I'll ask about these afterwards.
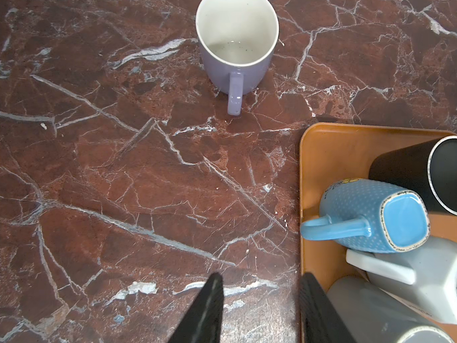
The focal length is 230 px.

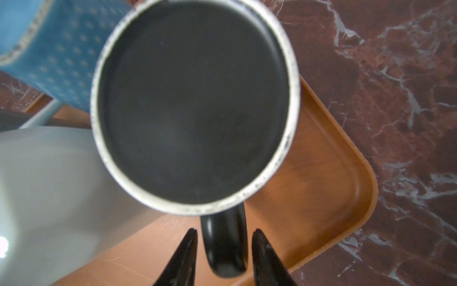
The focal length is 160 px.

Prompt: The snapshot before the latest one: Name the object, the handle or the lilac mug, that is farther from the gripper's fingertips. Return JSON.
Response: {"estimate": "lilac mug"}

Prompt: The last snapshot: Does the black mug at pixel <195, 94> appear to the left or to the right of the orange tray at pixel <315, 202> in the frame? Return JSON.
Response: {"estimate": "left"}

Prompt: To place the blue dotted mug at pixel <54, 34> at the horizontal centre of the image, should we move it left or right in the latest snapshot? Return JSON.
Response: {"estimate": "right"}

